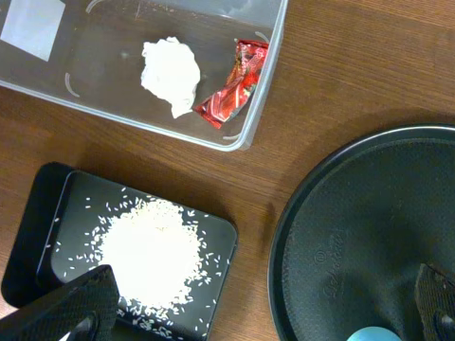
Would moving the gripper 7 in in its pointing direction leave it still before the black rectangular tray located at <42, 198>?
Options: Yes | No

Yes

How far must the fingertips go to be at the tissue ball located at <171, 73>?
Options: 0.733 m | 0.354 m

0.354 m

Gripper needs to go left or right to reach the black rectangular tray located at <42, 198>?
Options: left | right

left

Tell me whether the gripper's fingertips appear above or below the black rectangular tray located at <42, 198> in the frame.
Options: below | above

below

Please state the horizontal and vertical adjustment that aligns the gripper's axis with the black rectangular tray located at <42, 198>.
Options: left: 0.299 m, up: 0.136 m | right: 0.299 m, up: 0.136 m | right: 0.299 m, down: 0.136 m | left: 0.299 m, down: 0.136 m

left: 0.299 m, down: 0.136 m

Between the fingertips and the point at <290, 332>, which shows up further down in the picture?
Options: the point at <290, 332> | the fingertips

the point at <290, 332>

